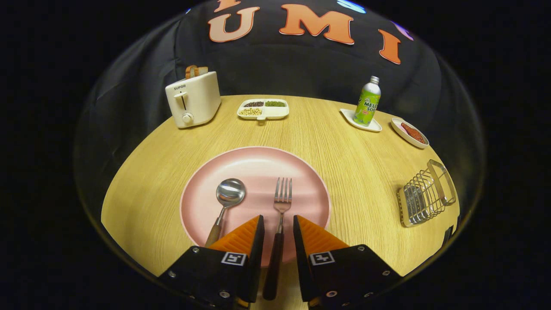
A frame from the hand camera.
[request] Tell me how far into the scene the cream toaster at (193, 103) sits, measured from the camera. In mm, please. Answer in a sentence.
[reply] From the lens, the cream toaster at (193, 103) is about 294 millimetres away.
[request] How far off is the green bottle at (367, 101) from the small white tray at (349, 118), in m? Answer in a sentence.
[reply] The direct distance between the small white tray at (349, 118) and the green bottle at (367, 101) works out to 0.102 metres.
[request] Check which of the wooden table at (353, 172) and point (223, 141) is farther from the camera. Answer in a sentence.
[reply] Between the wooden table at (353, 172) and point (223, 141), the more distant from the lens is point (223, 141).
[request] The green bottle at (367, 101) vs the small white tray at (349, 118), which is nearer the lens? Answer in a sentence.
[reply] Of the small white tray at (349, 118) and the green bottle at (367, 101), the one nearer the lens is the green bottle.
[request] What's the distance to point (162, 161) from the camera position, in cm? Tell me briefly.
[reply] The camera is separated from point (162, 161) by 24.6 centimetres.
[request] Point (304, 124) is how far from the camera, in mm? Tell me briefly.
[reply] The distance between the lens and point (304, 124) is 374 millimetres.
